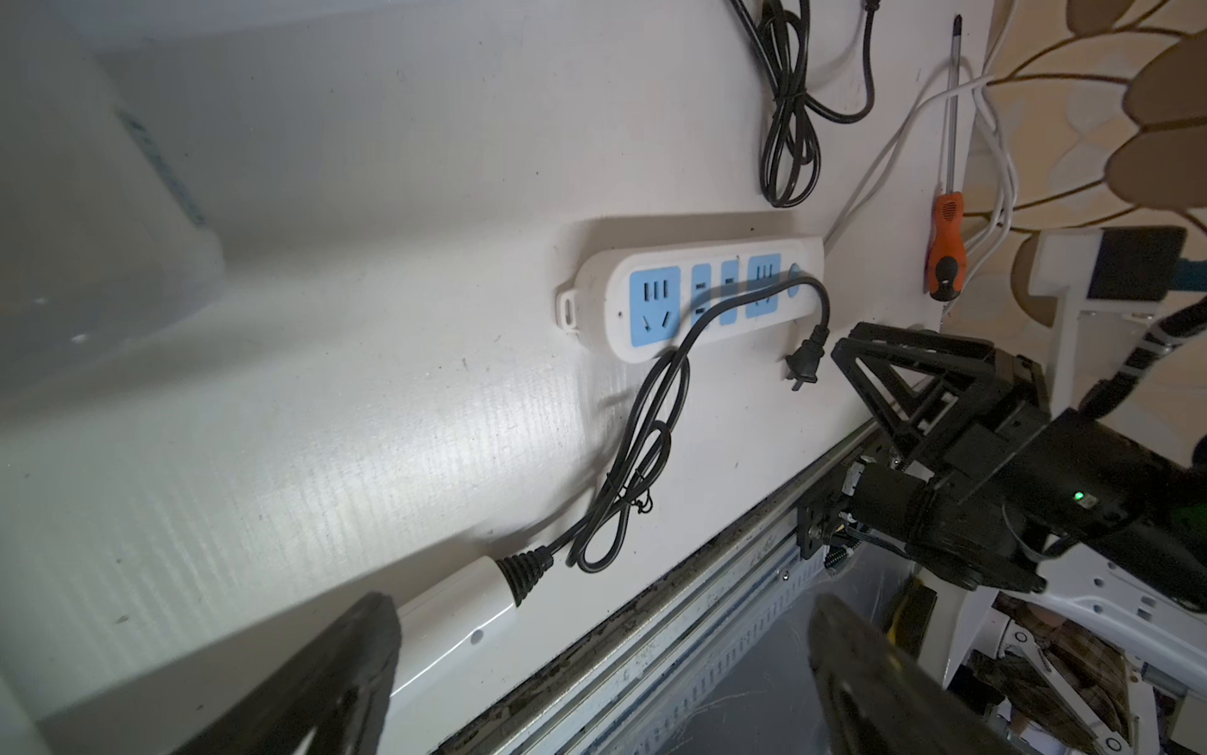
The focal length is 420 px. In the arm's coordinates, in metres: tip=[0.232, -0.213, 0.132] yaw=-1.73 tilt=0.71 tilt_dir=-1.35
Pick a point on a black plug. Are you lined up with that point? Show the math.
Black plug: at (802, 360)
Where the gripper would land if lowered straight down: (435, 451)
Gap right in the picture: about 0.275 m
Gap up in the picture: about 0.008 m
Picture right, in the arm's axes = (cos(yaw), sin(yaw)) = (cos(-1.73), sin(-1.73)) = (-0.159, -0.987)
Picture up, in the arm's axes = (-sin(yaw), cos(yaw)) = (0.987, -0.159)
Move = gap right * picture right + gap up * picture up = 0.275 * (-0.159, -0.987) + 0.008 * (0.987, -0.159) = (-0.036, -0.273) m
Goal = tip + move = (0.232, -0.213) + (-0.036, -0.273) = (0.196, -0.486) m
Distance to move = sqrt((-0.036)^2 + (-0.273)^2) = 0.275 m
Lined up (within 0.02 m)? 0.275 >= 0.02, so no
